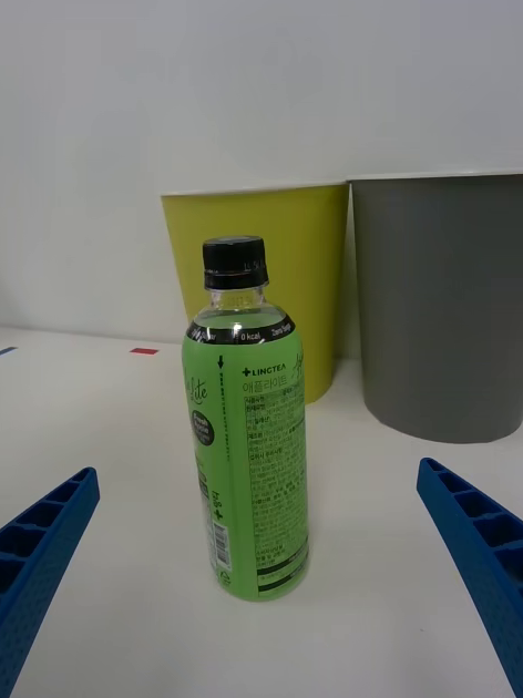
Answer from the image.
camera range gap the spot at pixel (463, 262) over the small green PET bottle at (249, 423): 119 mm
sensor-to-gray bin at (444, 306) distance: 349 mm
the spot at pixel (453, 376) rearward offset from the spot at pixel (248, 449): 158 mm
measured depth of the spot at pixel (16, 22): 595 mm
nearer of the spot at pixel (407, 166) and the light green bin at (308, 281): The light green bin at (308, 281)
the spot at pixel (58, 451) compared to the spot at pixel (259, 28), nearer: The spot at pixel (58, 451)
